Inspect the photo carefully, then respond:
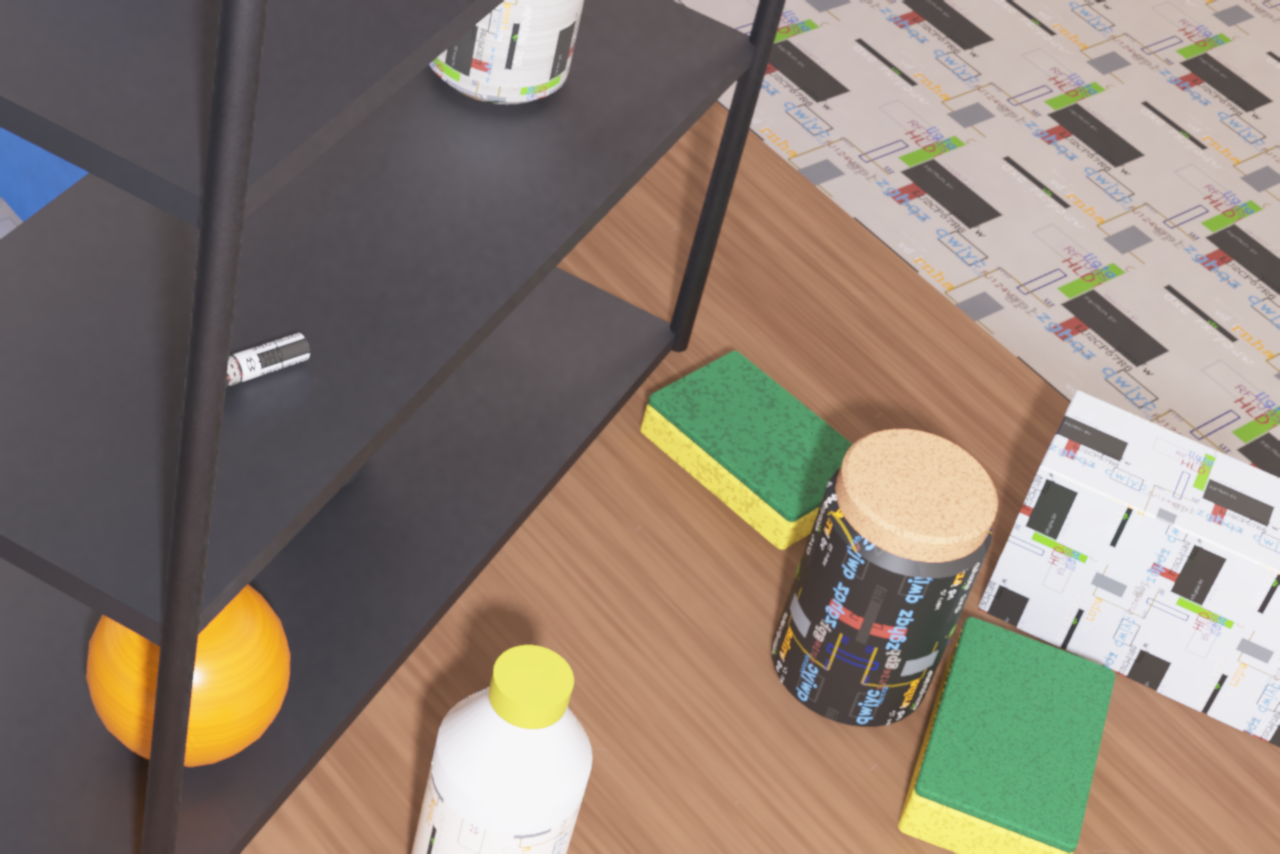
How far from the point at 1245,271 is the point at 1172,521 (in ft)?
6.006

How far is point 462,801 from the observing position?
35.24 inches

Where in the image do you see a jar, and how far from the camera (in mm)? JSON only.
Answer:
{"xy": [884, 577], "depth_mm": 1014}

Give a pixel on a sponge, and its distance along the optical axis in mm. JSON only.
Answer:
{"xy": [1008, 747], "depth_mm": 1051}

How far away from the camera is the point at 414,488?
112.4 centimetres

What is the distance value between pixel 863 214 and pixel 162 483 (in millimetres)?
1985

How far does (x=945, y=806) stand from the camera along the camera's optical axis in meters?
1.025

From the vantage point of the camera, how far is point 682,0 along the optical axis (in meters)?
3.016

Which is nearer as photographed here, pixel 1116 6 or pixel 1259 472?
pixel 1259 472

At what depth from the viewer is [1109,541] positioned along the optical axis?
1.098 meters

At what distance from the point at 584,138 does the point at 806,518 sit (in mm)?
229

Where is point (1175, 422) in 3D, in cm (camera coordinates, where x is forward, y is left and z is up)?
(259.9, -58.5, 0.5)

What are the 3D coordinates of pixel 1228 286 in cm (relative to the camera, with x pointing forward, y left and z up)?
(280.3, -69.3, 16.5)

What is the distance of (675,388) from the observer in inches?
46.86

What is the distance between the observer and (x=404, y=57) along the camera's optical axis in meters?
0.742

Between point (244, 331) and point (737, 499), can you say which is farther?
point (737, 499)

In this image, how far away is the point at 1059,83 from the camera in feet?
10.010

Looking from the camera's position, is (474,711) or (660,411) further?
(660,411)

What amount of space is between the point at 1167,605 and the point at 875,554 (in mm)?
175
